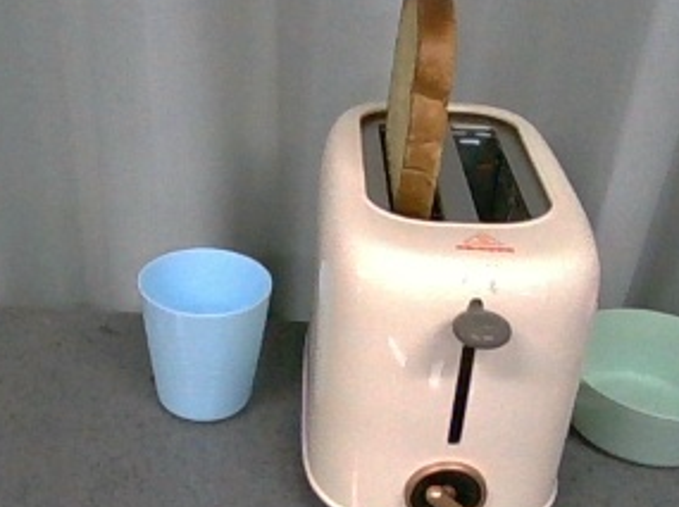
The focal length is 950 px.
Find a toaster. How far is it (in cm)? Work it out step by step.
Position in the image: (451, 346)
Edges: (316, 307), (586, 331)
Span in the image = √((586 − 316)² + (331 − 307)²) = 271 px
Real span ≈ 12.6 cm
Depth = focal length × real span ÷ span in the image = 950 × 12.6 ÷ 271 = 44.2 cm
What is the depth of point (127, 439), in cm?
56.9
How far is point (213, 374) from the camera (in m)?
0.560
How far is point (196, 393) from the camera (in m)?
0.569
